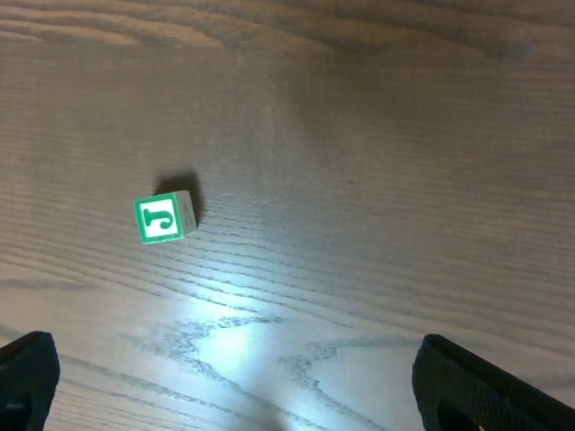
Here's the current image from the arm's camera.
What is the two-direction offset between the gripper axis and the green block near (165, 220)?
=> 4.1 centimeters left / 3.9 centimeters down.
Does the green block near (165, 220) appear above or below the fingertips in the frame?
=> Above.
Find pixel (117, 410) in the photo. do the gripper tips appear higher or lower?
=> Higher.
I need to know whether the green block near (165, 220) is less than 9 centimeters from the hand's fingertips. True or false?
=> False.
